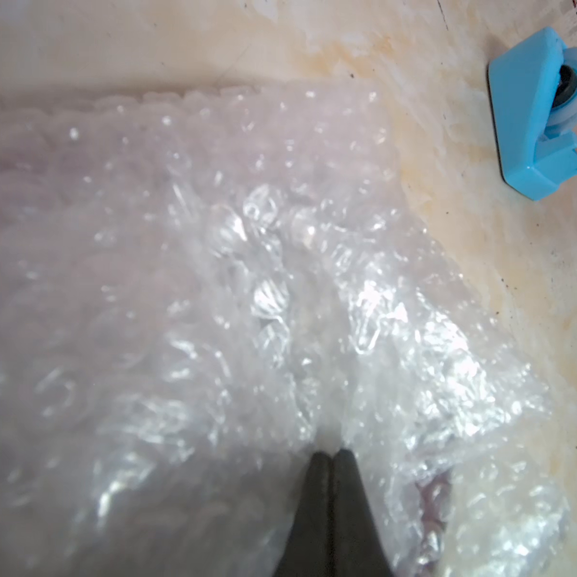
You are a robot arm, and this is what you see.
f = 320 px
Advance the TCP 10 inches along its approach direction: would it remain short of the blue tape dispenser at (x=532, y=121)? Write 1 for yes and 0 for no. Answer: 0
Looking at the image, is the blue tape dispenser at (x=532, y=121) situated on the gripper's left or right? Answer: Right.
How much do I need to move up or down, in my own frame, to center the gripper on the blue tape dispenser at (x=532, y=121)? Answer: Up: 3.2 inches.
